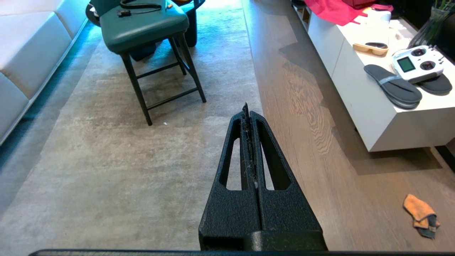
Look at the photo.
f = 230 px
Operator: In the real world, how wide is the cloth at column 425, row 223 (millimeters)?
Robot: Approximately 100 millimeters
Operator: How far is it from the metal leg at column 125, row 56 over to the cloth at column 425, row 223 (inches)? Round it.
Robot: Approximately 62 inches
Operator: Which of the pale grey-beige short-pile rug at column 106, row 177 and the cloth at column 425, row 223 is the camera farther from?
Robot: The pale grey-beige short-pile rug
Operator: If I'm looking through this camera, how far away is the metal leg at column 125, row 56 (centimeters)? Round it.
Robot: Approximately 113 centimeters
